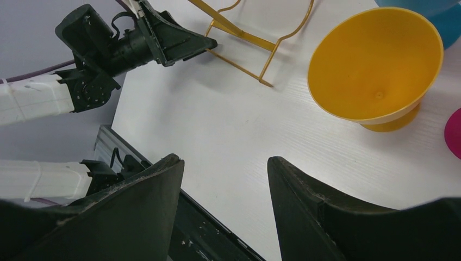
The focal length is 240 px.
1. Suppose a check flags an error unless the blue cup seen at (441,11) sits right of the gripper from the camera's view. Would the check pass?
[A] no
[B] yes
[B]
2. Relative to the blue cup seen at (441,11), is the camera's pointing error a leftward one?
[A] yes
[B] no
[A]
